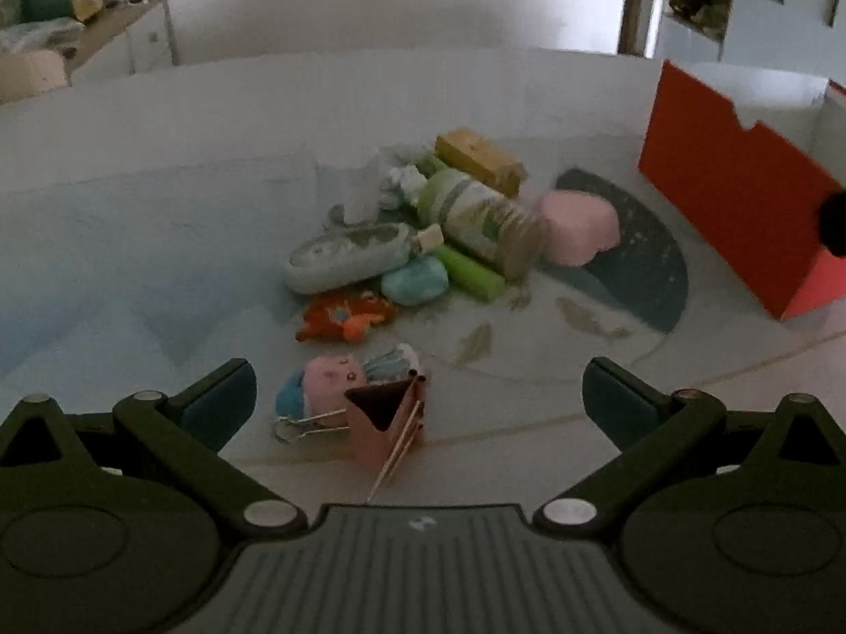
### If the pale tube were spun around to face directly toward the green-labelled jar, which side of the picture would it be facing, left or right?
right

### Pulling a blind down over this picture from the top, which disappears first: the pale tube or the small pink-and-blue soft toy located at (328, 386)?
the pale tube

